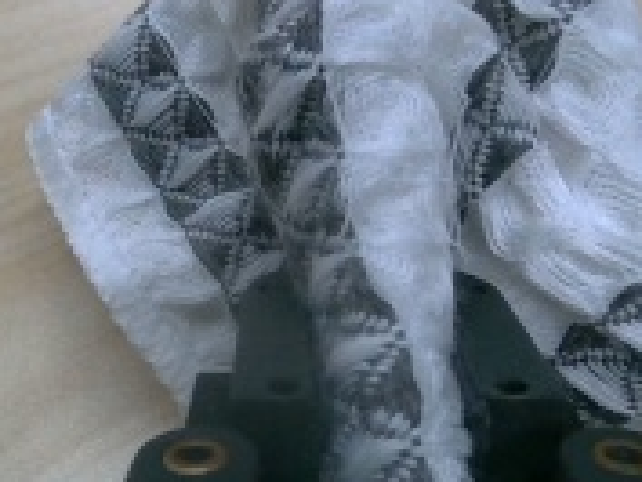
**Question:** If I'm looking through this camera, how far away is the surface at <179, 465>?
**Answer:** around 6.8cm

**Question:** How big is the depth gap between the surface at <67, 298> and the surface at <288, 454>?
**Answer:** around 3.8cm

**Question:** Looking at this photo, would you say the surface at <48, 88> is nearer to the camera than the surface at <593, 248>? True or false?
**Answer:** false

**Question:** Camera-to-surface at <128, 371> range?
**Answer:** around 11.1cm

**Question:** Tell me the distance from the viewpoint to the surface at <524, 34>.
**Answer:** around 9.1cm

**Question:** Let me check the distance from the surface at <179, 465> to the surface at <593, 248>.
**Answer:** around 5.2cm

